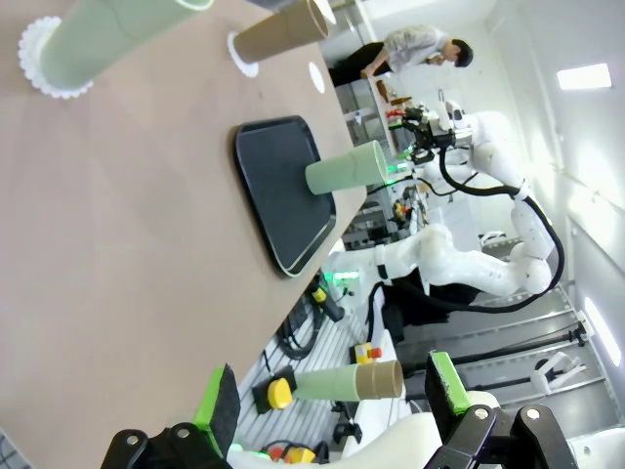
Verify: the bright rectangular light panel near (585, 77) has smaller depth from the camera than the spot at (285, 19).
No.
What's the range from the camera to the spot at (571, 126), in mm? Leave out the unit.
2863
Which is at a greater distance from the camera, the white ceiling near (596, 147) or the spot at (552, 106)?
spot at (552, 106)
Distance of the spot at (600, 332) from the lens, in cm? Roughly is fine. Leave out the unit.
265
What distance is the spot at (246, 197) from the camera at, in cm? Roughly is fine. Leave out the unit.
52
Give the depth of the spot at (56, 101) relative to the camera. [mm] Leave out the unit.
251
